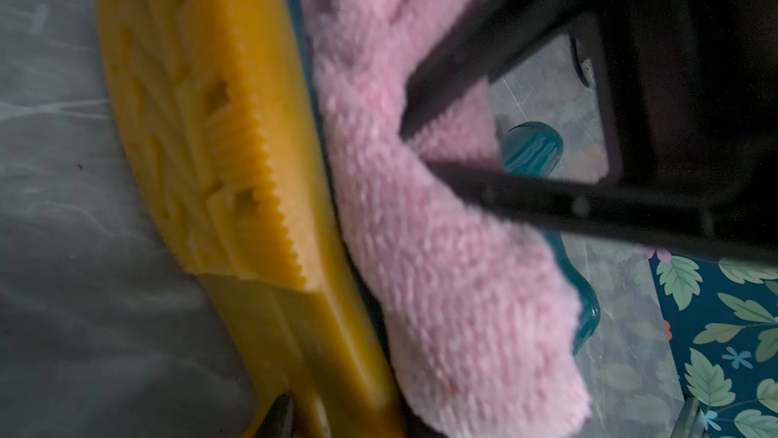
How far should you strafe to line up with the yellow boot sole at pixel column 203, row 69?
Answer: 0.027 m left.
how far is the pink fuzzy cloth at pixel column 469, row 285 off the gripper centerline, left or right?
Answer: 0.023 m right.
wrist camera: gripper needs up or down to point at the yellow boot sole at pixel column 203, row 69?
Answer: Up.
